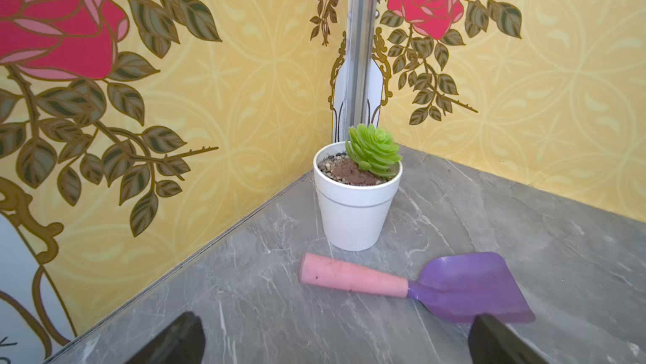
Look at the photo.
To fit around the small potted succulent, the fingers should spread 8.1 centimeters.
Based on the photo, the length of the small potted succulent is estimated at 12.4 centimeters.
The straight-line distance between the pink handle seen at (325, 272) and the small potted succulent seen at (359, 168) is 9.9 centimeters.
